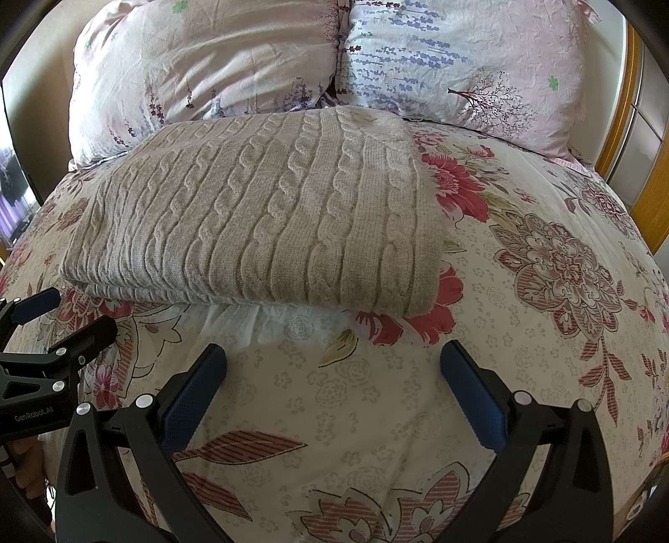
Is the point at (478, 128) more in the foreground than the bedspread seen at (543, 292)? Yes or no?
no

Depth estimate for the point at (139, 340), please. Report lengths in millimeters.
It's about 114 millimeters away.

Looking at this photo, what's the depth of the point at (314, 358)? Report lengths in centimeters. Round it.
Depth: 11 centimeters.

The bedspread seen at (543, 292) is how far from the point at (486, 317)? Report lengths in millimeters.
The distance is about 60 millimeters.

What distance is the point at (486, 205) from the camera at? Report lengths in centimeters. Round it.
It's roughly 19 centimeters from the lens.

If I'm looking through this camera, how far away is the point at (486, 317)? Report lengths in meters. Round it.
Its depth is about 0.12 meters.

